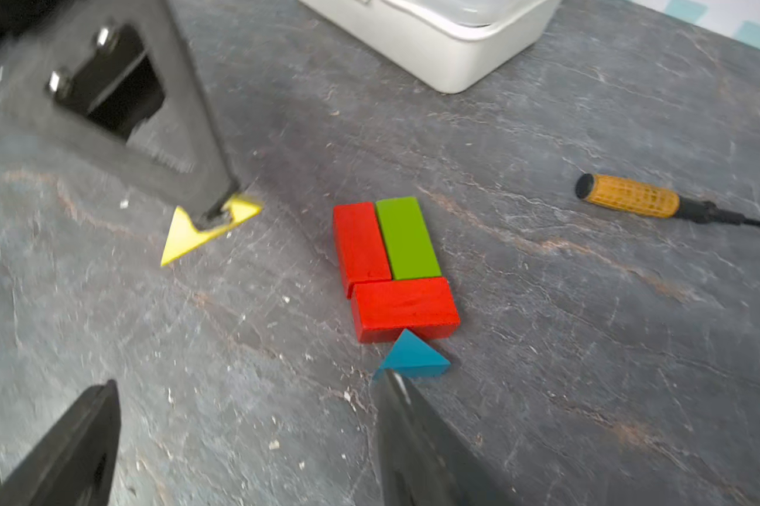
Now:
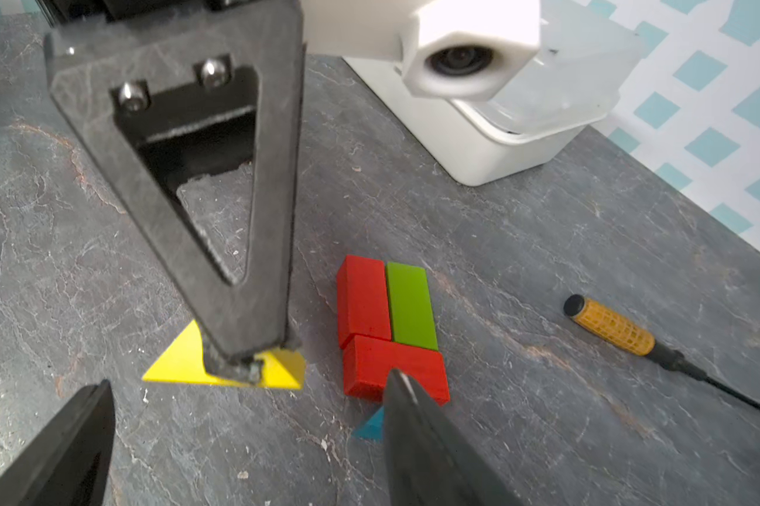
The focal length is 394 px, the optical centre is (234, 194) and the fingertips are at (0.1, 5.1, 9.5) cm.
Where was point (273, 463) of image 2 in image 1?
[301, 426]
